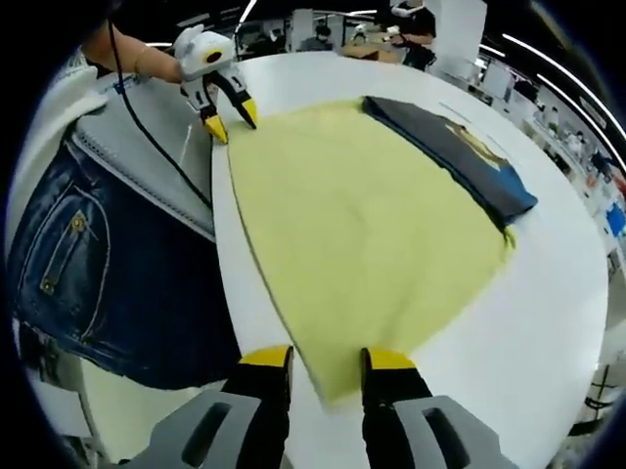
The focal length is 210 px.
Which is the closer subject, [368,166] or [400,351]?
[400,351]

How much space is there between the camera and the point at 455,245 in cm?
15.8

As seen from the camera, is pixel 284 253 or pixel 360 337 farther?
pixel 284 253

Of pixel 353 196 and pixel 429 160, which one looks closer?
pixel 353 196

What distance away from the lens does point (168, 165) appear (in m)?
0.146

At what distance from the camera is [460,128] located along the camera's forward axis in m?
0.297

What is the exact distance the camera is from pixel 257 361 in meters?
0.092

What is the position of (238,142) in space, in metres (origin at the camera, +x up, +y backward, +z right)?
(0.148, -0.237, -0.116)

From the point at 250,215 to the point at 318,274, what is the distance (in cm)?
8.0

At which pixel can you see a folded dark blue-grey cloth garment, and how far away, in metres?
(455,152), 0.235 metres

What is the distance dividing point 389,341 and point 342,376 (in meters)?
0.037

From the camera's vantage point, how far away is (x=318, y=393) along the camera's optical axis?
103mm

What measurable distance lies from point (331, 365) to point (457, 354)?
9.1cm

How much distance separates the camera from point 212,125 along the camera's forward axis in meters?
0.205

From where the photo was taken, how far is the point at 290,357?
0.338 feet

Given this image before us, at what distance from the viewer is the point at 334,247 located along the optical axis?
15.5 cm

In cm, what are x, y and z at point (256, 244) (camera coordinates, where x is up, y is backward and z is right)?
(0.5, -15.4, -5.1)

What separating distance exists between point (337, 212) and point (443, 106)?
1.730 ft
